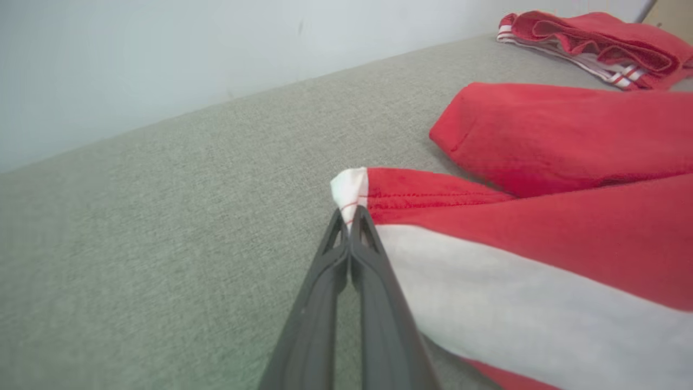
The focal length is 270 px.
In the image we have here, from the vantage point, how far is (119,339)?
0.108m

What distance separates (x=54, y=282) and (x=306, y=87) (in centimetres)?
23.3

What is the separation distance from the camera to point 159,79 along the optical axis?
13.48 inches

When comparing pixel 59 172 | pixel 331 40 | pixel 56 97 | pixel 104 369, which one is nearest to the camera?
pixel 104 369

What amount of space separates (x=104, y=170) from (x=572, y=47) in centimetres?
45.4

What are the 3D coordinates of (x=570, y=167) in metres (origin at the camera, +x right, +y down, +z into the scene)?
(0.106, -0.018, 0.122)

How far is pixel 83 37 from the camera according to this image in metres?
0.276

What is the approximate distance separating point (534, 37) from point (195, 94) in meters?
0.454

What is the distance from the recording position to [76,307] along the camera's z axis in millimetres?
115

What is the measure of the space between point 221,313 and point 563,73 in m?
0.390

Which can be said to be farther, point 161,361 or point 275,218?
point 275,218

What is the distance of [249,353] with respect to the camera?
0.353ft

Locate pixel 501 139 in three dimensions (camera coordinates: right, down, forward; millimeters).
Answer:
(87, -37, 146)

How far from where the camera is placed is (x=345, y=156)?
0.609 ft

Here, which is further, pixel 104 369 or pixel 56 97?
pixel 56 97

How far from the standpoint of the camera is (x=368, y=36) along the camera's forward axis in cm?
44.8

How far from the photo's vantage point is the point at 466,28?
536mm

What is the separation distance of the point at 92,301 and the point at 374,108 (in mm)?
226

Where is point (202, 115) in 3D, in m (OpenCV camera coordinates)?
(-0.122, -0.076, 0.219)

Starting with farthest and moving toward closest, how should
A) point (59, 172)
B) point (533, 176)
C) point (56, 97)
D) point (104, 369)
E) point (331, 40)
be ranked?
point (331, 40)
point (56, 97)
point (59, 172)
point (533, 176)
point (104, 369)

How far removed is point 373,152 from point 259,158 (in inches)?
3.16

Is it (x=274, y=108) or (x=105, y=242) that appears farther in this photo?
(x=274, y=108)

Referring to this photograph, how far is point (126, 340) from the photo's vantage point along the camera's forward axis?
0.353ft
